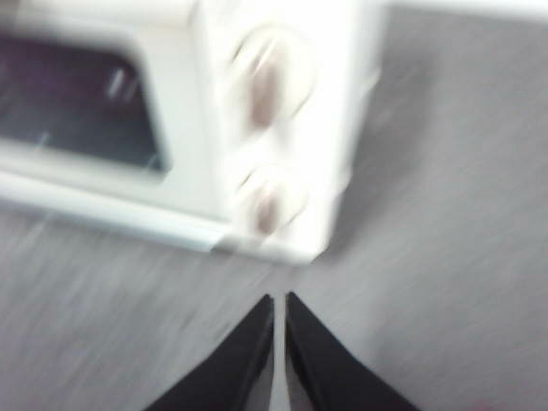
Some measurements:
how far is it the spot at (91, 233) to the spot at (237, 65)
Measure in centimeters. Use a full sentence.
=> The real-world distance between the spot at (91, 233) and the spot at (237, 65) is approximately 20.7 centimeters.
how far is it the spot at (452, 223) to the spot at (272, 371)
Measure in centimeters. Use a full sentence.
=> The real-world distance between the spot at (452, 223) and the spot at (272, 371) is approximately 26.3 centimeters.
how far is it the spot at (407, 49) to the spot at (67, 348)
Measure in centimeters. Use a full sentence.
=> The real-world distance between the spot at (407, 49) and the spot at (67, 348) is approximately 46.5 centimeters.
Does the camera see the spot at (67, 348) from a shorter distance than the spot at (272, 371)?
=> no
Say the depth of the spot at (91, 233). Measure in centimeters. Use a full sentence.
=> The camera's distance to the spot at (91, 233) comes out to 33.0 centimeters.
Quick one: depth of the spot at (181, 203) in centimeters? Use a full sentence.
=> From the viewpoint of this photo, the spot at (181, 203) is 28.1 centimeters away.
